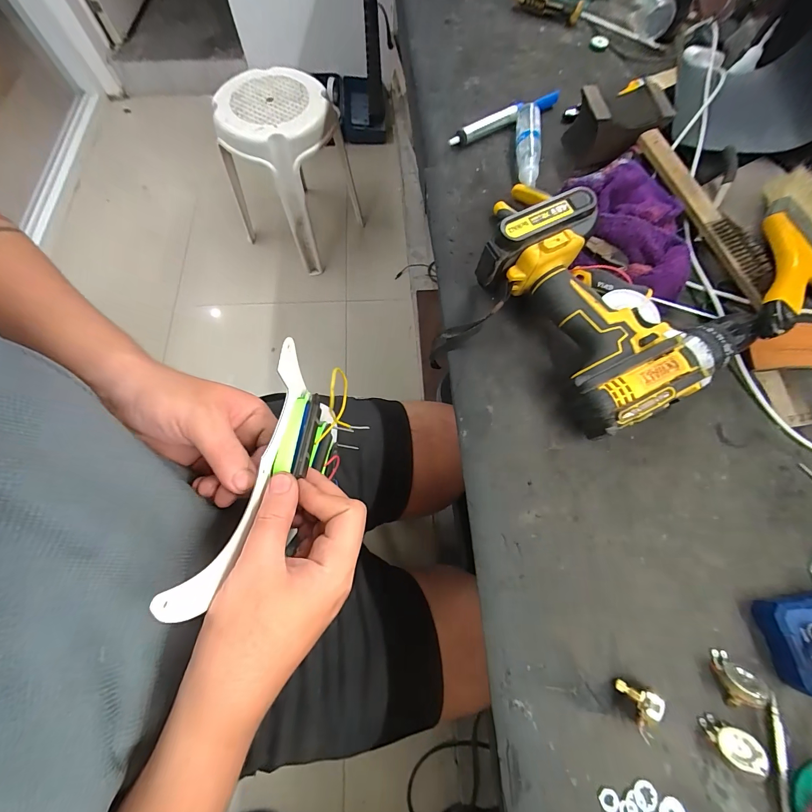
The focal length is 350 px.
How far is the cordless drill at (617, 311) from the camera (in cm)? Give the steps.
Opposite edges: (501, 200), (658, 413)
Real size ~ 24.6 cm
Apparent size = sqrt((658 - 501)**2 + (413 - 200)**2) = 265 px
Depth = focal length * real size / apparent size = 350 * 24.6 / 265 = 32.5 cm
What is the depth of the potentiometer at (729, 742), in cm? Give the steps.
Opposite edges: (704, 713), (767, 776)
Real size ~ 5.9 cm
Apparent size = sqrt((767 - 704)**2 + (776 - 713)**2) = 89 px
Depth = focal length * real size / apparent size = 350 * 5.9 / 89 = 23.2 cm
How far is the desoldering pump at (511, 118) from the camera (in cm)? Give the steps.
Opposite edges: (448, 143), (559, 94)
Real size ~ 15.9 cm
Apparent size = sqrt((559 - 448)**2 + (143 - 94)**2) = 121 px
Depth = focal length * real size / apparent size = 350 * 15.9 / 121 = 46.0 cm
